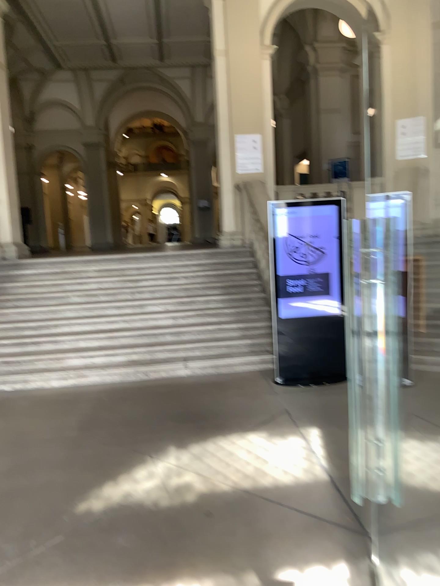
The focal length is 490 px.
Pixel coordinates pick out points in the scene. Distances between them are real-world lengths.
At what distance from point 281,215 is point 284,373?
1.58m

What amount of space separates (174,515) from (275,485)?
63 centimetres

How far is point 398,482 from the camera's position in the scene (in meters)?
2.73

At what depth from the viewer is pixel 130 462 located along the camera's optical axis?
335 centimetres

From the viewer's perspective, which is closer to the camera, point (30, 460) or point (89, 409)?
point (30, 460)

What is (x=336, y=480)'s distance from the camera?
2930 mm

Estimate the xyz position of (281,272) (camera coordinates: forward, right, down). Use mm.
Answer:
(4930, 633, -143)

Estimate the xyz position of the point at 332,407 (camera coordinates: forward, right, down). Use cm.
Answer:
(414, 96, 102)

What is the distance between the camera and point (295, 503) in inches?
107

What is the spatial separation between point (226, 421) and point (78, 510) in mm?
1518

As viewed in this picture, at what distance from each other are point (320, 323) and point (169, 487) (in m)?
2.46

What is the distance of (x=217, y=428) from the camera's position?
3.88 meters

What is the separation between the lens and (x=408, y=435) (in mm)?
3559

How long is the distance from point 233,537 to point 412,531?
0.89 meters

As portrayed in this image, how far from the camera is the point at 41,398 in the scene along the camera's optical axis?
4.78 m

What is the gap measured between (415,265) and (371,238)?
9.61 feet

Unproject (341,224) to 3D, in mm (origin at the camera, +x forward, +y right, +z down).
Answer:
(4879, 1220, -621)

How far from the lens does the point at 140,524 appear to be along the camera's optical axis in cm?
260

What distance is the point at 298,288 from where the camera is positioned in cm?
494
